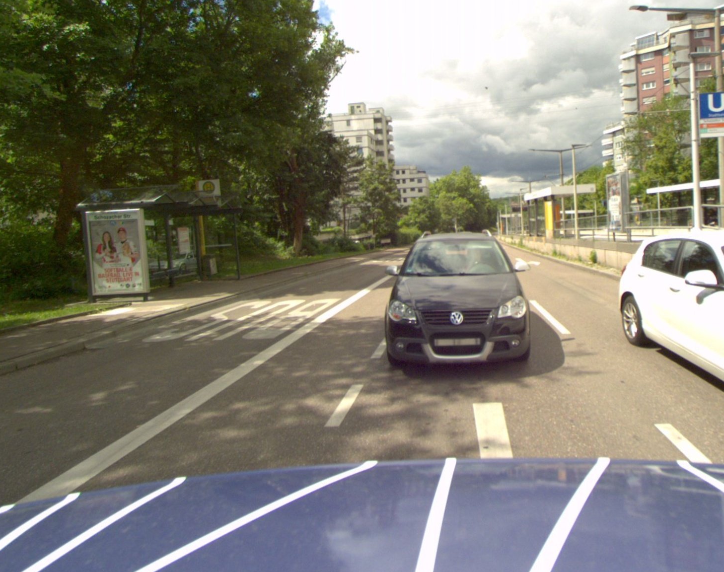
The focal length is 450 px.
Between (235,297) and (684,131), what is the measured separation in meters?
65.1

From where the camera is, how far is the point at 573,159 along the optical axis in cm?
1709

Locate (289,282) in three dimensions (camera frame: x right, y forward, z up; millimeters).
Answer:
(-2140, 15478, 169)

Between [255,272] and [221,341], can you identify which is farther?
[255,272]

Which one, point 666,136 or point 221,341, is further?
point 666,136

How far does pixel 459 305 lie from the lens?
479 cm

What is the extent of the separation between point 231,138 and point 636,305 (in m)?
13.0

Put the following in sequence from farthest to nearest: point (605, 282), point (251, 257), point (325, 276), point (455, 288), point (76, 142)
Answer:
point (251, 257) → point (325, 276) → point (76, 142) → point (605, 282) → point (455, 288)

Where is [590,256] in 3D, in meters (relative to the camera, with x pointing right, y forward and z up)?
(8.32, 15.13, 0.99)

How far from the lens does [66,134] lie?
595 inches

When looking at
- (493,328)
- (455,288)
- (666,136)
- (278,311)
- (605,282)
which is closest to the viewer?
(493,328)

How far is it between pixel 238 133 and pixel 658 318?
15.6 meters

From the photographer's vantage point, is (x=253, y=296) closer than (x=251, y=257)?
Yes

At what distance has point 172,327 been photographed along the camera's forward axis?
9.73m

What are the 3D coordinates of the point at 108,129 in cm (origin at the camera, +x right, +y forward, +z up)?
(-673, 1363, 436)

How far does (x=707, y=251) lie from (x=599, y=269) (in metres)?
10.9

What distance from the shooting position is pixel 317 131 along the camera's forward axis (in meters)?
37.5

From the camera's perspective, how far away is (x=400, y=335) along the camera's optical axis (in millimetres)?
4731

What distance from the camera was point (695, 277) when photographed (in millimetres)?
4193

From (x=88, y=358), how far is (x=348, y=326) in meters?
3.80

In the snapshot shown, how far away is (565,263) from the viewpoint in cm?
1729

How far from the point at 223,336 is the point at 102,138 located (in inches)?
442

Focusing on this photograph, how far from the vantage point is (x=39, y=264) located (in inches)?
663
